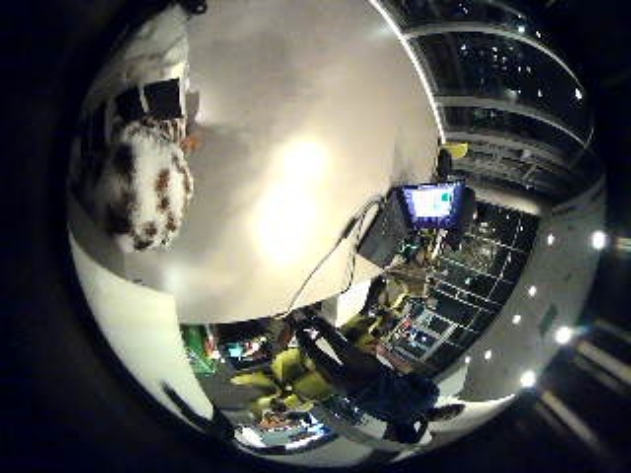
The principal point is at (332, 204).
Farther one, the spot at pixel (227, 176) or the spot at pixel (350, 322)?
spot at pixel (350, 322)
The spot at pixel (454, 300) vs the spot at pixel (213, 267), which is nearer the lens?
spot at pixel (213, 267)
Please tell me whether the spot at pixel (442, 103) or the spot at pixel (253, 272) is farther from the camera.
spot at pixel (442, 103)
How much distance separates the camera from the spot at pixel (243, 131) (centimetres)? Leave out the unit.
17.3
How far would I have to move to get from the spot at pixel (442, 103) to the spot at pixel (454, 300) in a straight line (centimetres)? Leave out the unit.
689.6
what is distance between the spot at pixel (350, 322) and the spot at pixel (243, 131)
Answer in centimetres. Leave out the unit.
293.9
